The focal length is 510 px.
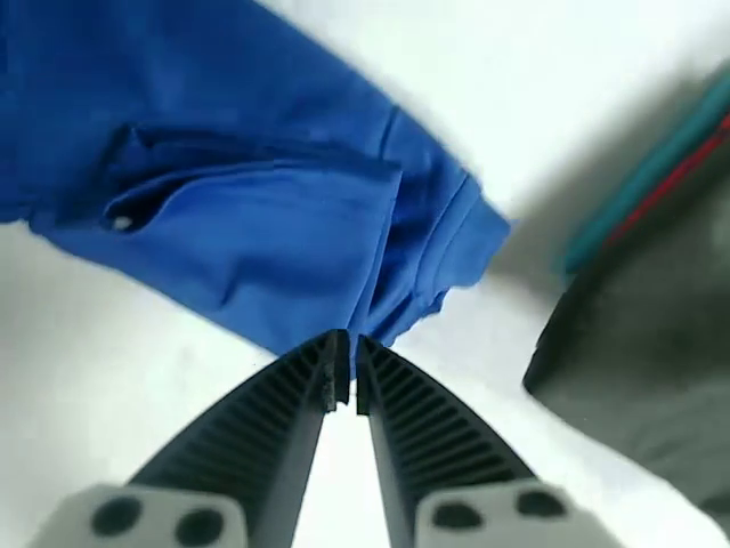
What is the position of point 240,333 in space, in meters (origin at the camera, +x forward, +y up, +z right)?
(0.222, -0.026, -0.059)

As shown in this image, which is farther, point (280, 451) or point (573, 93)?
point (573, 93)

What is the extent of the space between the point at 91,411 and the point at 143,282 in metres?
0.069

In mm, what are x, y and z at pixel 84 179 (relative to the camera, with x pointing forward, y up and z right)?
(201, 37, -113)

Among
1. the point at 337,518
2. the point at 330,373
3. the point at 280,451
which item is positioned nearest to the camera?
the point at 280,451

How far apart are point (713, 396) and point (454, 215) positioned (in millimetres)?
110

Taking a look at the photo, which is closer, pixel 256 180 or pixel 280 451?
pixel 280 451

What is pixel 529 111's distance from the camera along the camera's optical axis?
21.1cm

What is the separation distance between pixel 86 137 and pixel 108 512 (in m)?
0.170

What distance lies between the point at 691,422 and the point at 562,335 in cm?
5.5

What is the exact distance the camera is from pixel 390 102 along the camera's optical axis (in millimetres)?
203

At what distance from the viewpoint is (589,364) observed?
0.177m

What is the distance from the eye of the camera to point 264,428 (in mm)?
96

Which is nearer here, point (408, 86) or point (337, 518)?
point (408, 86)

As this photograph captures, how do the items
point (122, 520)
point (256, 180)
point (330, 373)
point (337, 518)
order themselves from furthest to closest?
1. point (337, 518)
2. point (256, 180)
3. point (330, 373)
4. point (122, 520)

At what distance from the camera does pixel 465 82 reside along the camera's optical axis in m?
0.207

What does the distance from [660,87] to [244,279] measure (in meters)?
0.188

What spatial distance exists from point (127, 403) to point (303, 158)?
5.42 inches

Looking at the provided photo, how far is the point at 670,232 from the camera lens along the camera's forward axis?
0.178 metres

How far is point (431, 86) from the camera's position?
0.206m

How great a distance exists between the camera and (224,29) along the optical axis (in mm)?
193

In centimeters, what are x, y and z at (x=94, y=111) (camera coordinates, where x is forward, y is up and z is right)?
(19.6, 6.2, -10.7)

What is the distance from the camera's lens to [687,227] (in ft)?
0.581
